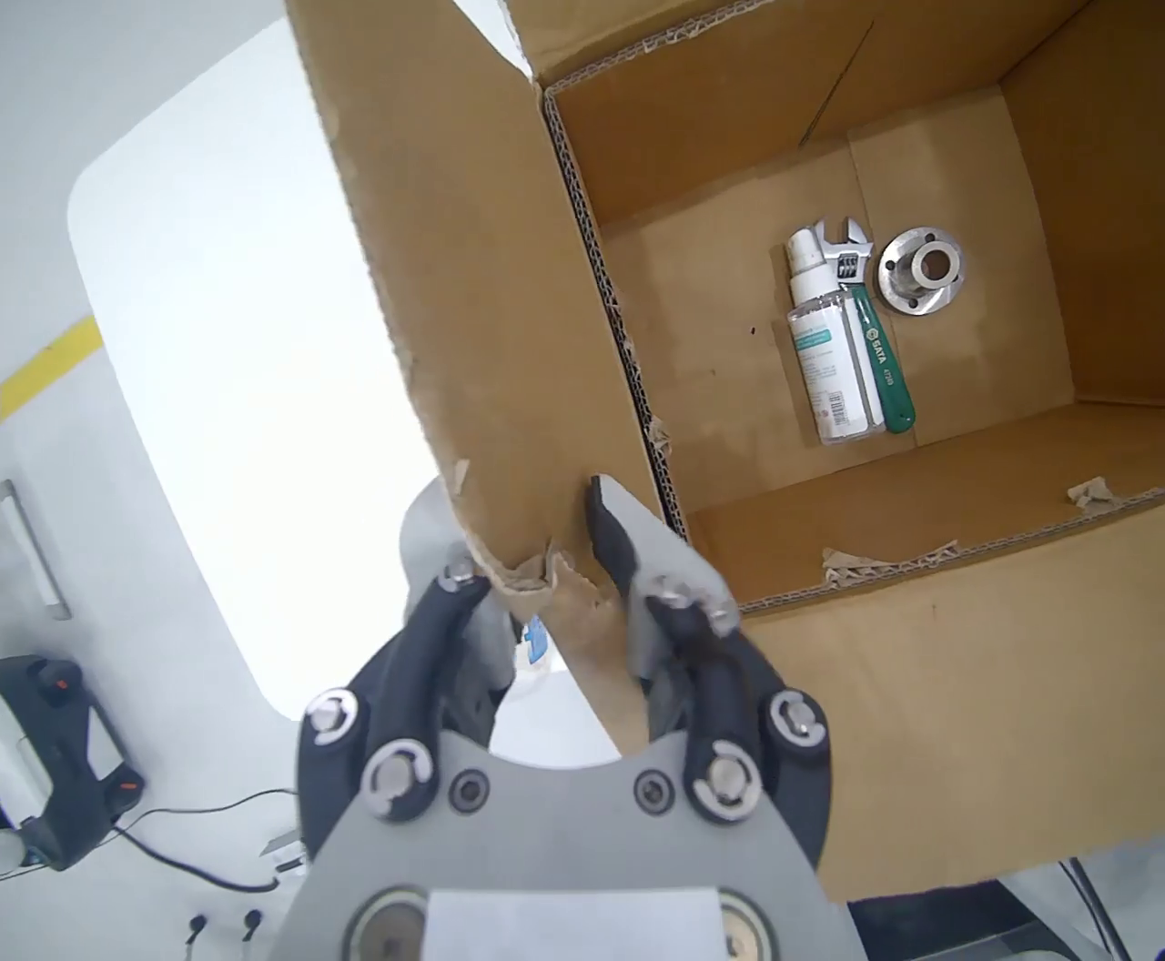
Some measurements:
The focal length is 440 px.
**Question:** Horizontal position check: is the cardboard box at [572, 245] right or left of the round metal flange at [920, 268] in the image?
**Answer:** Left

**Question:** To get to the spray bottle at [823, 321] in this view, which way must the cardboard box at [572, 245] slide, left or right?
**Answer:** Right

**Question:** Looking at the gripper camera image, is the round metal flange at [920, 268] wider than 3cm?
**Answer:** Yes

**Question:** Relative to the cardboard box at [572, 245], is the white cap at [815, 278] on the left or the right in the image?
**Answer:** Right

